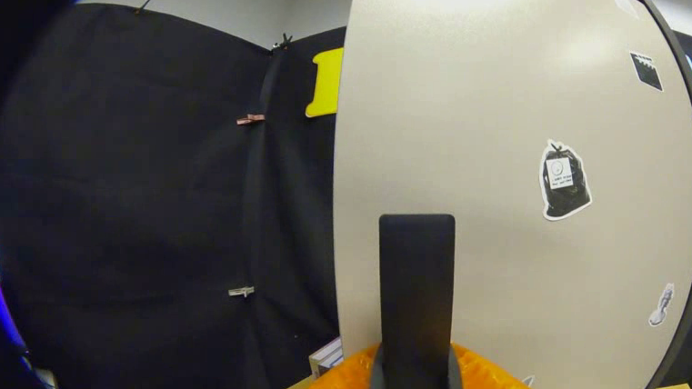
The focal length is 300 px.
> The spot at pixel (322,22) — depth? (in mm) A rough figure will do.
1016 millimetres
> The spot at pixel (295,82) — depth? (in mm) A rough figure will do.
985 millimetres
> The spot at pixel (184,102) — depth? (in mm) A rough figure will do.
785 millimetres
